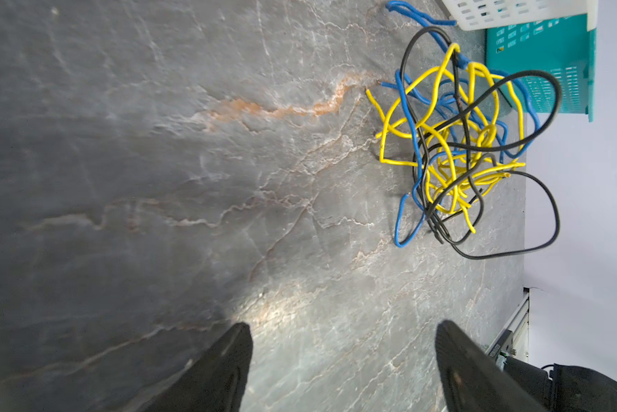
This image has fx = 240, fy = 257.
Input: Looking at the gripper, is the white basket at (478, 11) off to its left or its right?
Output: Aligning the TCP with the white basket at (478, 11) requires a shift to the right.
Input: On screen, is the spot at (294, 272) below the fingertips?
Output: No.
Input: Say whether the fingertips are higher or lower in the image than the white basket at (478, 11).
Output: The fingertips are lower in the image.
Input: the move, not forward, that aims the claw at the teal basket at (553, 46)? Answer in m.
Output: Aiming the tool tip at the teal basket at (553, 46) without moving forward requires 0.242 meters right and 0.114 meters up.
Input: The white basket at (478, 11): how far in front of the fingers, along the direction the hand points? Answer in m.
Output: In the pointing direction, the distance still to close between the jaws and the white basket at (478, 11) is 0.208 meters.
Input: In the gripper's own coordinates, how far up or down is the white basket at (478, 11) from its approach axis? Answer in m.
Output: The up/down offset of the white basket at (478, 11) from the tool axis, in the end effector's frame, is 0.137 meters up.
